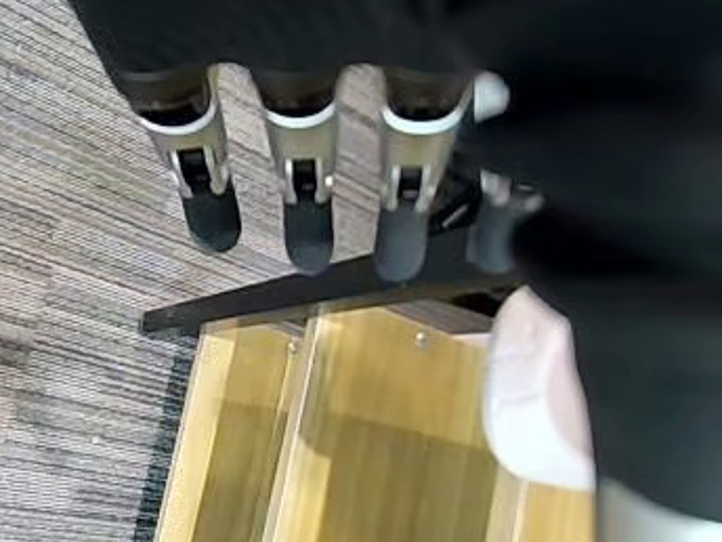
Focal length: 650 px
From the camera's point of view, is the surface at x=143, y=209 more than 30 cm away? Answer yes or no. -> Yes
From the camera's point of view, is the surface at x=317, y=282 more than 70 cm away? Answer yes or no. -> No
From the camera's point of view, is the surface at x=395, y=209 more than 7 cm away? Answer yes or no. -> Yes
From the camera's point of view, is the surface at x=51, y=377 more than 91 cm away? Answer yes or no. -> No
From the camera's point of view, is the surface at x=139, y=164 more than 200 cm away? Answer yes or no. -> No
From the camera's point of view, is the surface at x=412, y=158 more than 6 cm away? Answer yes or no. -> Yes
